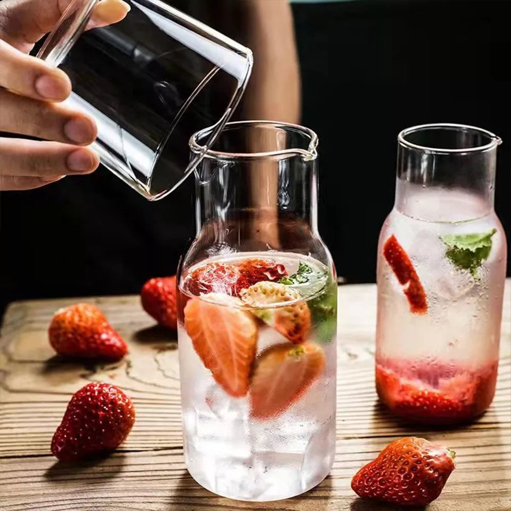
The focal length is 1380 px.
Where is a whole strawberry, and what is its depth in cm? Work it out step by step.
Location: (405, 472)
Endpoints: (351, 487), (453, 460)
Span in the image = sqrt((453 - 351)^2 + (487 - 460)^2) = 106 px
Real span: about 5.3 cm
Depth = focal length * real span / span in the image = 1380 * 5.3 / 106 = 69.0 cm
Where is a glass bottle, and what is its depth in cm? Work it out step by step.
Location: (258, 318)
Endpoints: (258, 121), (258, 499)
Span in the image = 499 - 121 = 378 px
Real span: about 19.1 cm
Depth = focal length * real span / span in the image = 1380 * 19.1 / 378 = 69.7 cm
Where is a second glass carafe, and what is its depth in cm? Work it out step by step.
Location: (442, 278)
Endpoints: (433, 422), (448, 124)
Span in the image = sqrt((448 - 433)^2 + (422 - 124)^2) = 298 px
Real span: about 16.3 cm
Depth = focal length * real span / span in the image = 1380 * 16.3 / 298 = 75.5 cm
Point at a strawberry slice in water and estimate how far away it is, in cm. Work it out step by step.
Location: (222, 339)
Endpoints: (206, 294), (245, 394)
Span in the image = sqrt((245 - 206)^2 + (394 - 294)^2) = 107 px
Real span: about 5.3 cm
Depth = focal length * real span / span in the image = 1380 * 5.3 / 107 = 68.4 cm
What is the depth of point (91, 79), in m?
0.628
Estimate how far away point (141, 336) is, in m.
0.893
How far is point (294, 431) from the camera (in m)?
0.702
